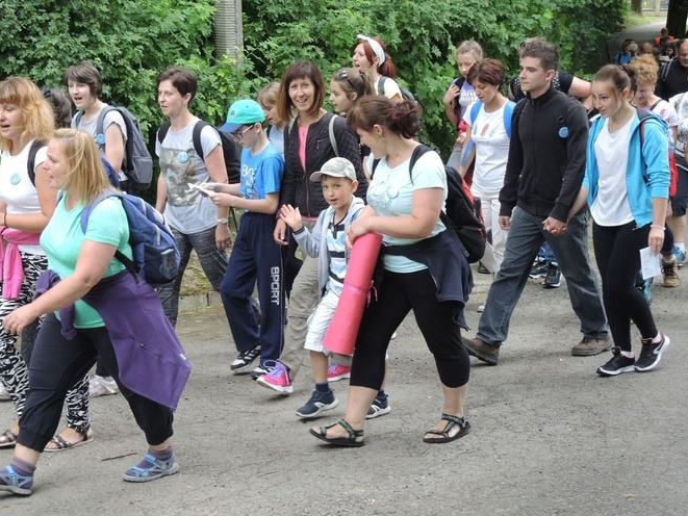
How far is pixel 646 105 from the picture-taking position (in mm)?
9216

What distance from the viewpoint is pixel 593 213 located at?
6871 millimetres

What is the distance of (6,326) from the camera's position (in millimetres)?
4777

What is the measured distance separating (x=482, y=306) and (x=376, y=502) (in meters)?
4.20

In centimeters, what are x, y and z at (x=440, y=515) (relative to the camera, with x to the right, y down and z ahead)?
(42, 111, 471)

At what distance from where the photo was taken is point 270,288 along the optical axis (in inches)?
267

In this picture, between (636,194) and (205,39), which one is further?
(205,39)

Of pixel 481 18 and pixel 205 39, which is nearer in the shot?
pixel 205 39

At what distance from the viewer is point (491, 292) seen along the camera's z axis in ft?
24.1

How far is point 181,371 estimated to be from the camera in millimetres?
5047

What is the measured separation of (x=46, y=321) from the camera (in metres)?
5.10

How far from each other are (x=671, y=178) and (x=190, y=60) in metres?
4.53

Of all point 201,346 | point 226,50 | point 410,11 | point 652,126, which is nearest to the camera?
point 652,126

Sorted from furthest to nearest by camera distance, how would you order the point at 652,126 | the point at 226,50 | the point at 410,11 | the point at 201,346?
the point at 410,11
the point at 226,50
the point at 201,346
the point at 652,126

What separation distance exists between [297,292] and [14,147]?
185 cm

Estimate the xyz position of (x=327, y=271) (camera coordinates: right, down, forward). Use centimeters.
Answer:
(-9, 7, 620)

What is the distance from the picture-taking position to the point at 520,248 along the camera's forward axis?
23.9 ft

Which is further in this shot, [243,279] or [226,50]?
[226,50]

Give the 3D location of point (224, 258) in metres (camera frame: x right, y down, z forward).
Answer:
(-0.79, 0.00, 7.23)

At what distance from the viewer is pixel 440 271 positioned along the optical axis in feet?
17.7

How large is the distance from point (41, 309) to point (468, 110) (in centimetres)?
540

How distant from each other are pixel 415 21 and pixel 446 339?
7633mm

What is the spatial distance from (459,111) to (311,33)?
1.97 metres
